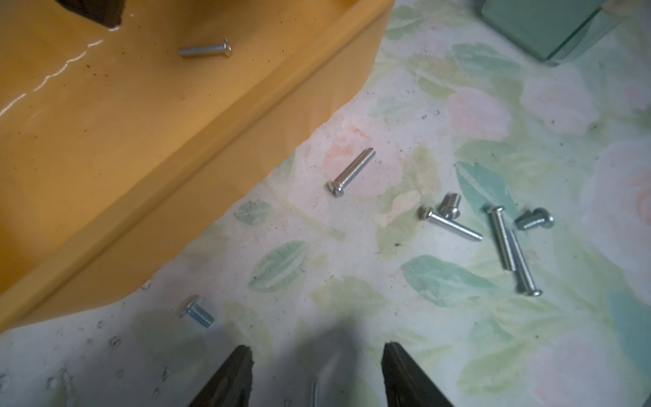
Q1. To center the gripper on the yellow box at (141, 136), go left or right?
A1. left

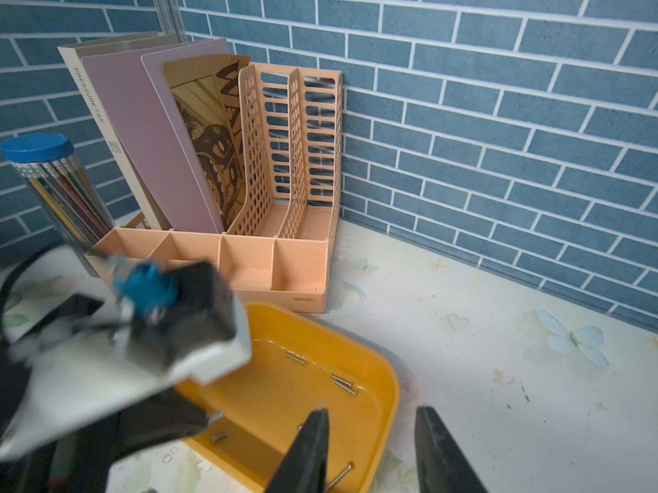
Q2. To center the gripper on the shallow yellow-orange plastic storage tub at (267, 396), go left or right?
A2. left

